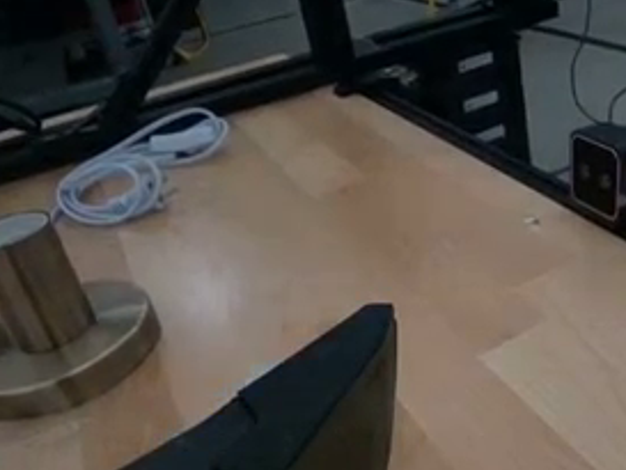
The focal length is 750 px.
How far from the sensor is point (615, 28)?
2.984 m

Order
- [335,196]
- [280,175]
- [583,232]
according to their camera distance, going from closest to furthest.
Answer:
[583,232] < [335,196] < [280,175]

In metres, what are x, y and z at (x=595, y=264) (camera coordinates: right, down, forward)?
(0.151, 0.017, 0.381)

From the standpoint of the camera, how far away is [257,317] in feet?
1.378

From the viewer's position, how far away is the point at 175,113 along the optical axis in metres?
0.736

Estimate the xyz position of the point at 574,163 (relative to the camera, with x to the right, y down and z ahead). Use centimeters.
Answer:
(15.1, -4.1, 41.1)

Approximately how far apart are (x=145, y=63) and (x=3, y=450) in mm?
433

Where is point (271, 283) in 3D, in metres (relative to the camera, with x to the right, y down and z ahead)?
(-0.022, 0.028, 0.449)

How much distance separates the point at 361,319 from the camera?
101mm

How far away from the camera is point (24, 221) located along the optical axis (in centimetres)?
40.6

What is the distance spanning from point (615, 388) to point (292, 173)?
1.127 ft

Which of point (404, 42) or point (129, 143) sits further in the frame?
point (404, 42)

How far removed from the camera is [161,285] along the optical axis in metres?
0.480

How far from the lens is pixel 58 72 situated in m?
3.378

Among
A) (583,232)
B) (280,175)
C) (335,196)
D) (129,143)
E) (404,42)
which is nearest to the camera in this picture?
(583,232)

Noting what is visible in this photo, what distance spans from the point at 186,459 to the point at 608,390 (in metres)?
0.272

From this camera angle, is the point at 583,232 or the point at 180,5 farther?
the point at 180,5

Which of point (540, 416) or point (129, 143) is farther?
point (129, 143)

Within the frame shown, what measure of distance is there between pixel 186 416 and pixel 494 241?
0.191 meters

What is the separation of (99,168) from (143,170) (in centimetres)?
3.4

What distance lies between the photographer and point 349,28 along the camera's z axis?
779 millimetres

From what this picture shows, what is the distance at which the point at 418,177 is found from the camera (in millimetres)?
527
